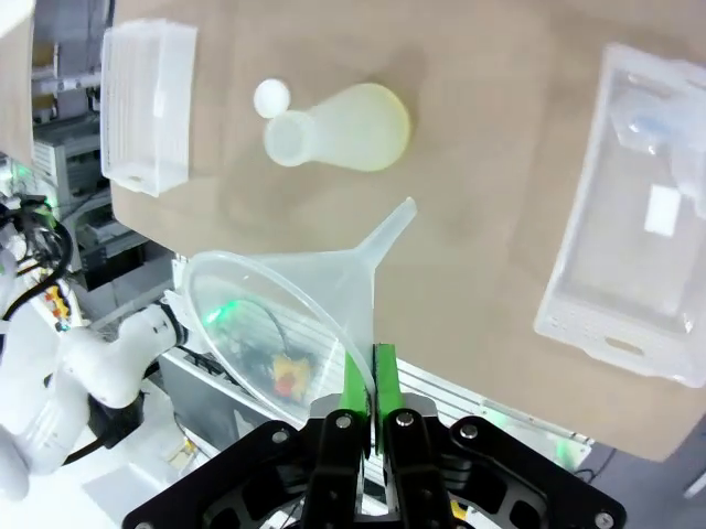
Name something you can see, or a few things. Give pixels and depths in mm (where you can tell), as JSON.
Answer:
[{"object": "flask", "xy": [343, 132], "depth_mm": 353}, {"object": "funnel", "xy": [309, 320]}]

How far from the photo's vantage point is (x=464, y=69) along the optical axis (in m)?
0.383

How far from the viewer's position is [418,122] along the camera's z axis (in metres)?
0.432

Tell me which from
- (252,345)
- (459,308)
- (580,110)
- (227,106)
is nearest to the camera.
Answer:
(252,345)

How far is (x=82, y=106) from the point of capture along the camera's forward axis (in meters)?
2.314

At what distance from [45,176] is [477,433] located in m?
1.941

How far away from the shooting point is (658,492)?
129.1cm

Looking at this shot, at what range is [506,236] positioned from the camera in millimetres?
430

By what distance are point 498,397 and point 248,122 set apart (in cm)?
52.8

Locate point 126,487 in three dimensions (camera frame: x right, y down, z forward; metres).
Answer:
(-0.799, 0.761, 1.086)

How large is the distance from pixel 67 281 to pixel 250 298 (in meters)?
1.918

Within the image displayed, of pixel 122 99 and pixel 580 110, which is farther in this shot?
pixel 122 99

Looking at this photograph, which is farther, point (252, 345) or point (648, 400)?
point (648, 400)

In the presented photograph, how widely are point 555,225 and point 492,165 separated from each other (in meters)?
0.095

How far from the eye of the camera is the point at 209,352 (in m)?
0.970

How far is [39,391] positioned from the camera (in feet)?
7.828

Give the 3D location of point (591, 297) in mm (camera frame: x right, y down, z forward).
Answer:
(269, 31, 400)

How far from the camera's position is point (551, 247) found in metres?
0.407
